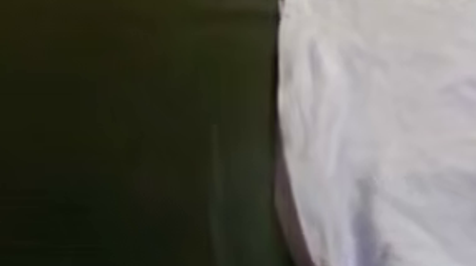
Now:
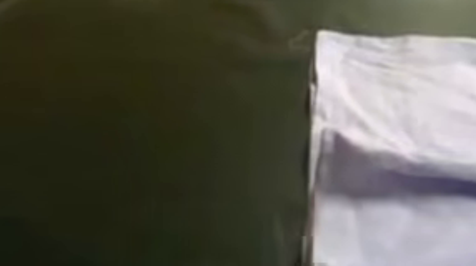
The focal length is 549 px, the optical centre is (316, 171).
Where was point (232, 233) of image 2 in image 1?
[180, 148]
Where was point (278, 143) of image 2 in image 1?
[226, 79]
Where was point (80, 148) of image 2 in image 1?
[49, 88]
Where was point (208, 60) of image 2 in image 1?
[167, 13]
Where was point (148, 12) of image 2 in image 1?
out of view
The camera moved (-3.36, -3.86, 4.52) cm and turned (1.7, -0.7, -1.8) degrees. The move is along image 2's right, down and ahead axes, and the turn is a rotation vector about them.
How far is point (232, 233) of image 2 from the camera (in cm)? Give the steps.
Same point in image 1: (180, 148)
Lens distortion: small
Corrected for the turn = (180, 148) rotated by (-1.7, 0.7, 1.8) degrees = (188, 160)
Disparity in y = 160 − 233 = -73 px
Pixels from centre = 160 − 171 = -11 px
Depth = (focal length × move down − pixels from centre × move ahead) ÷ disparity = (549 × (-3.86) − (-11) × 4.52) ÷ (-73) = (-2119.14 − (-49.72)) ÷ (-73) = -2069.42 ÷ (-73) = 28.3 cm
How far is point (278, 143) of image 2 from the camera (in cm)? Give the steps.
Same point in image 1: (226, 79)
Lens distortion: small
Corrected for the turn = (226, 79) rotated by (-1.7, 0.7, 1.8) degrees = (236, 93)
Disparity in y = 93 − 143 = -50 px
Pixels from centre = 93 − 171 = -78 px
Depth = (focal length × move down − pixels from centre × move ahead) ÷ disparity = (549 × (-3.86) − (-78) × 4.52) ÷ (-50) = (-2119.14 − (-352.56)) ÷ (-50) = -1766.58 ÷ (-50) = 35.3 cm
